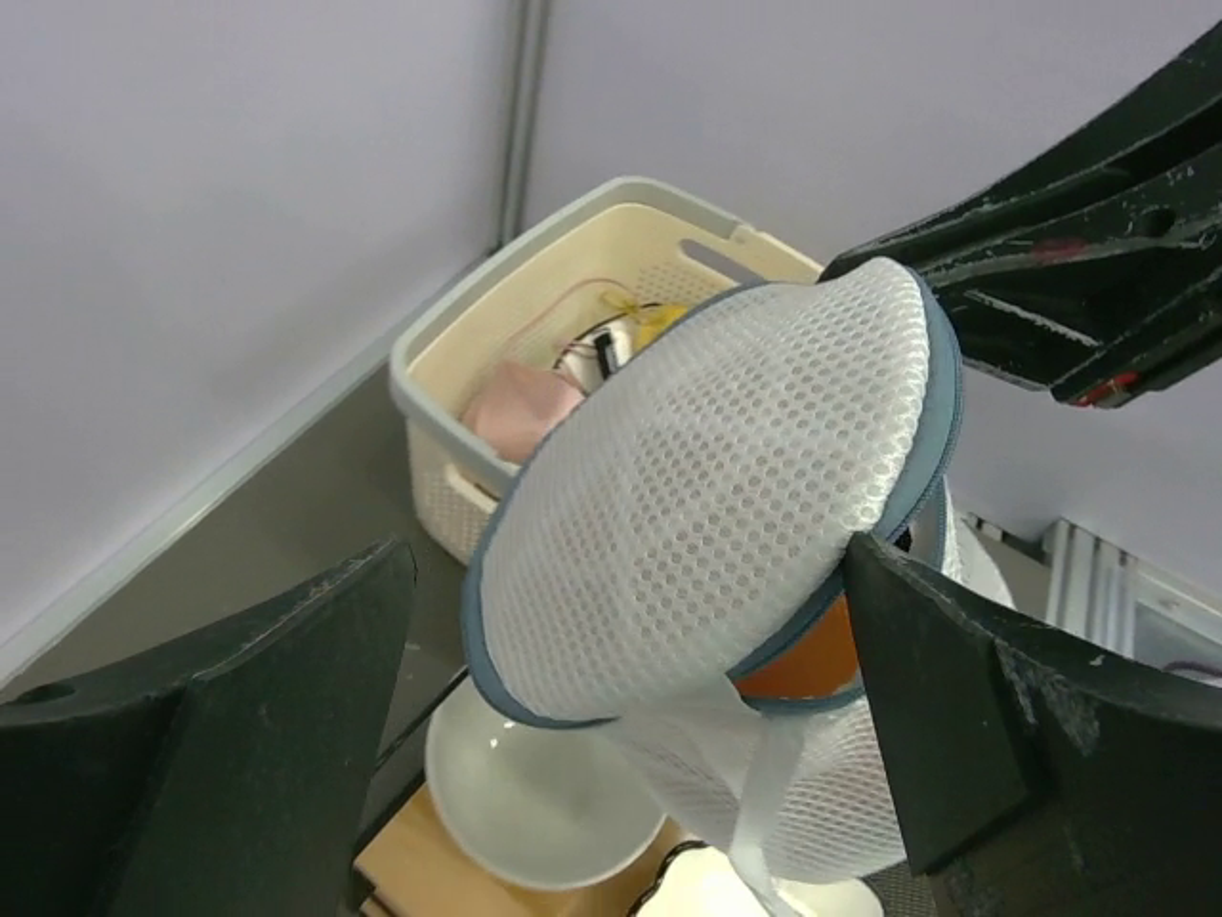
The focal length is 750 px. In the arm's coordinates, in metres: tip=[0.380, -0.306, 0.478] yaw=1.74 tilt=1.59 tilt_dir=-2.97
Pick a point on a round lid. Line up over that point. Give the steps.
Round lid: at (716, 497)
Spot straight below the gripper: (596, 648)
Error right in the image ≈ 0.022 m
Error up in the image ≈ 0.025 m
Image right, in the arm's axes = (cos(yaw), sin(yaw)) = (cos(1.74), sin(1.74)) = (-0.168, 0.986)
Image up, in the arm's axes = (-sin(yaw), cos(yaw)) = (-0.986, -0.168)
Move = error right × image right + error up × image up = 0.022 × (-0.168, 0.986) + 0.025 × (-0.986, -0.168) = (-0.028, 0.017) m
New position = tip + move = (0.380, -0.306) + (-0.028, 0.017) = (0.352, -0.289) m
Length of the move = √((-0.028)² + 0.017²) = 0.033 m
Already lined up (within 0.02 m)? 0.033 ≥ 0.02, so no
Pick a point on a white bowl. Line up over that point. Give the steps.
White bowl: at (526, 784)
Spot straight below the gripper: (596, 648)
Error right in the image ≈ -0.005 m
Error up in the image ≈ 0.033 m (as if seen from straight overhead; perspective puts the point's pixel below the landing spot)
Image right, in the arm's axes = (cos(yaw), sin(yaw)) = (cos(1.74), sin(1.74)) = (-0.168, 0.986)
Image up, in the arm's axes = (-sin(yaw), cos(yaw)) = (-0.986, -0.168)
Move = error right × image right + error up × image up = -0.005 × (-0.168, 0.986) + 0.033 × (-0.986, -0.168) = (-0.032, -0.010) m
New position = tip + move = (0.380, -0.306) + (-0.032, -0.010) = (0.348, -0.316) m
Length of the move = √((-0.032)² + (-0.010)²) = 0.034 m
Already lined up (within 0.02 m)? 0.034 ≥ 0.02, so no
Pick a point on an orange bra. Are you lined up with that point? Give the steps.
Orange bra: at (810, 660)
Spot straight below the gripper: (596, 648)
Error right in the image ≈ 0.048 m
Error up in the image ≈ -0.004 m
Image right, in the arm's axes = (cos(yaw), sin(yaw)) = (cos(1.74), sin(1.74)) = (-0.168, 0.986)
Image up, in the arm's axes = (-sin(yaw), cos(yaw)) = (-0.986, -0.168)
Move = error right × image right + error up × image up = 0.048 × (-0.168, 0.986) + (-0.004) × (-0.986, -0.168) = (-0.004, 0.048) m
New position = tip + move = (0.380, -0.306) + (-0.004, 0.048) = (0.376, -0.258) m
Length of the move = √((-0.004)² + 0.048²) = 0.048 m
Lined up (within 0.02 m)? 0.048 ≥ 0.02, so no
